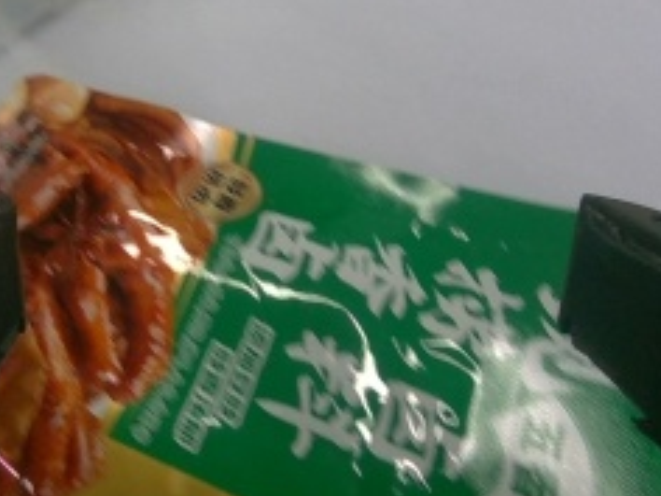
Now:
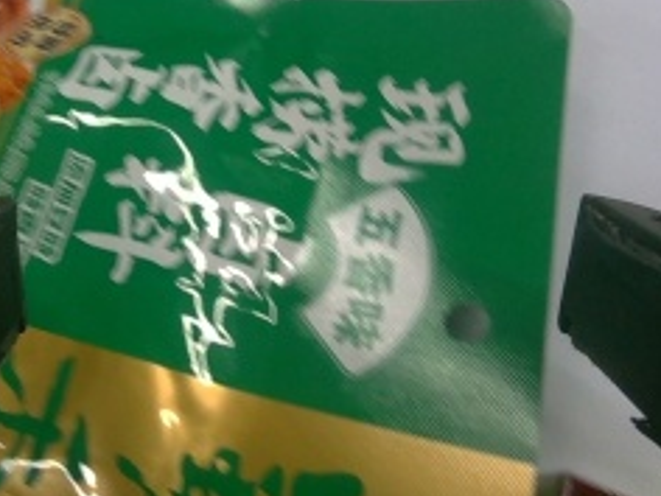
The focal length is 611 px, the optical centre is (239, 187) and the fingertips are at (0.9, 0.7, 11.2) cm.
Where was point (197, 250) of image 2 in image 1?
[371, 435]
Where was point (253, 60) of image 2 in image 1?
[416, 246]
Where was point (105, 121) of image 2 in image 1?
[284, 294]
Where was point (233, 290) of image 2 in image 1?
[406, 480]
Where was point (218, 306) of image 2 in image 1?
[392, 495]
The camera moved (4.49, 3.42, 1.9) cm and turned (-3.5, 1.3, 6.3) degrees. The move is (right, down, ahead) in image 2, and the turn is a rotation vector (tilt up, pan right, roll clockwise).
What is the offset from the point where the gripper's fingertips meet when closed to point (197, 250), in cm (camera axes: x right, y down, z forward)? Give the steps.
Same point in image 1: (371, 435)
Lens distortion: small
With the camera's turn undone = (371, 435) rotated by (3.5, -1.3, -6.3) degrees = (378, 377)
Shift in x = 378 - 197 = 181 px
Pixels from centre = 378 - 239 = 139 px
Depth = (focal length × move right - pixels from centre × move ahead) / shift = (611 × 4.49 - 139 × 1.9) / 181 = (2743.39 - 264.1) / 181 = 2479.29 / 181 = 13.7 cm
Right of the camera = (x - centre x) × depth / focal length = (197 - 239) × 13.7 / 611 = -0.9 cm
Down from the camera = (y - centre y) × depth / focal length = (250 - 187) × 13.7 / 611 = 1.4 cm
Offset = (right, down, depth) - fingertips = (-0.9, 1.4, 13.7) - (0.9, 0.7, 11.2) = (-1.8, 0.7, 2.5) cm
Between the fingers? no
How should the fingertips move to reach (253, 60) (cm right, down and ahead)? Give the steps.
Same point in image 1: (416, 246)
Lens distortion: small
With the camera's turn undone = (416, 246) rotated by (3.5, -1.3, -6.3) degrees = (404, 190)
Shift in x = 404 - 253 = 151 px
Pixels from centre = 404 - 239 = 165 px
Depth = (focal length × move right - pixels from centre × move ahead) / shift = (611 × 4.49 - 165 × 1.9) / 151 = (2743.39 - 313.5) / 151 = 2429.89 / 151 = 16.1 cm
Right of the camera = (x - centre x) × depth / focal length = (253 - 239) × 16.1 / 611 = 0.4 cm
Down from the camera = (y - centre y) × depth / focal length = (60 - 187) × 16.1 / 611 = -3.3 cm
Offset = (right, down, depth) - fingertips = (0.4, -3.3, 16.1) - (0.9, 0.7, 11.2) = (-0.5, -4.0, 4.9) cm
Between the fingers? no
